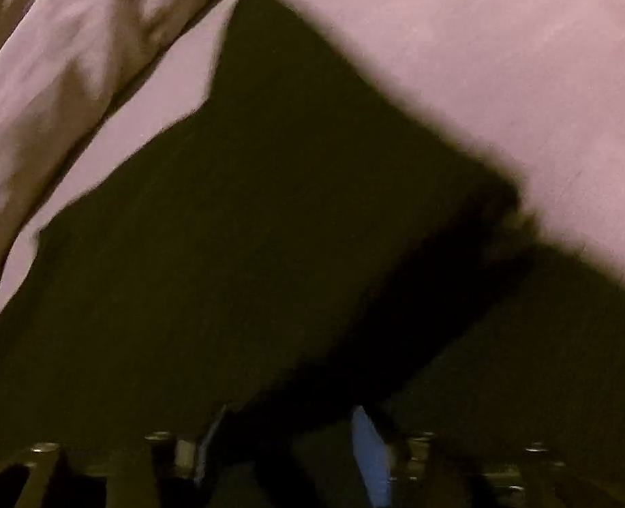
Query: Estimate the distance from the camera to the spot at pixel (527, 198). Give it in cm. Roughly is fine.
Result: 17cm.
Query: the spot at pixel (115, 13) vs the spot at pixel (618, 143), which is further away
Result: The spot at pixel (115, 13).
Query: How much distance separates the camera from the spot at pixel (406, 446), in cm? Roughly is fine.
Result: 9cm.
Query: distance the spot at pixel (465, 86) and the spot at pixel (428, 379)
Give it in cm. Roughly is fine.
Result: 14cm.
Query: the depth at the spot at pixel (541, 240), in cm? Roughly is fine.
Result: 16cm.
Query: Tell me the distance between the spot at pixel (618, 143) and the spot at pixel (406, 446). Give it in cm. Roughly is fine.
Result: 14cm.
